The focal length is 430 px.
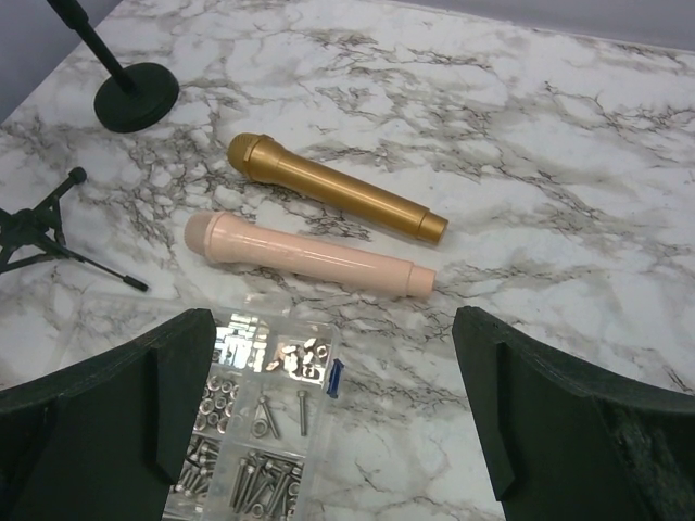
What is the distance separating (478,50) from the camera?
494mm

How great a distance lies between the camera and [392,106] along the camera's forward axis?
18.71 inches

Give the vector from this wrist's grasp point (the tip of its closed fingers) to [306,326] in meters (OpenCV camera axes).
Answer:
(-0.032, 0.035, 0.220)

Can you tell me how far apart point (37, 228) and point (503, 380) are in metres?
0.448

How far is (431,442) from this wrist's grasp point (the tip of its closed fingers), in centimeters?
22.0

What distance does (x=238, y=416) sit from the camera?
34.7 centimetres

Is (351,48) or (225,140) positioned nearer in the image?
(225,140)

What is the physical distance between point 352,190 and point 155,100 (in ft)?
0.999

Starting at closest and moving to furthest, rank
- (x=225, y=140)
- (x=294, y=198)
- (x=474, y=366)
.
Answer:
(x=474, y=366)
(x=294, y=198)
(x=225, y=140)

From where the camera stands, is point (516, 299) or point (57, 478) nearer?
point (57, 478)

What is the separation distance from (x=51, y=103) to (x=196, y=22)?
228 mm

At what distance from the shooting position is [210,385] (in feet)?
1.188

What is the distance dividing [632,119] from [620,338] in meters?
0.229

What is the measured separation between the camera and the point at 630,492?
60 millimetres

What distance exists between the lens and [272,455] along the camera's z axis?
0.329m

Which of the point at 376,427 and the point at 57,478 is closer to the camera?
the point at 57,478

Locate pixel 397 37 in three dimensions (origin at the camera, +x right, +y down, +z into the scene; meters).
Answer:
(0.059, -0.279, 0.524)

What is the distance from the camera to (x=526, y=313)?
353 millimetres

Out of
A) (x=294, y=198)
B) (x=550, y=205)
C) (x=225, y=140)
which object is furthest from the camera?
(x=225, y=140)

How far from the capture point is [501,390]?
4.16 inches

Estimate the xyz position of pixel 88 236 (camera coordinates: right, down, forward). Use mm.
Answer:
(-288, -29, 464)

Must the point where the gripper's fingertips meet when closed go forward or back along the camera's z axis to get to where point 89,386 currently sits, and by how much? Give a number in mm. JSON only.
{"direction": "back", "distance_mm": 68}

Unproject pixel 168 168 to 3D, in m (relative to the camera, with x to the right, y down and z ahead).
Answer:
(-0.209, -0.108, 0.488)

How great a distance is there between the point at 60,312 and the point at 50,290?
0.032 m

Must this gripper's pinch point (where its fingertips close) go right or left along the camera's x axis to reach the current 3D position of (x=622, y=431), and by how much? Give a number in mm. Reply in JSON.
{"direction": "right", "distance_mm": 44}

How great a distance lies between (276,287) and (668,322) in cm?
32.8

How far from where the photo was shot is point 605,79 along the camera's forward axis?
1.463 ft
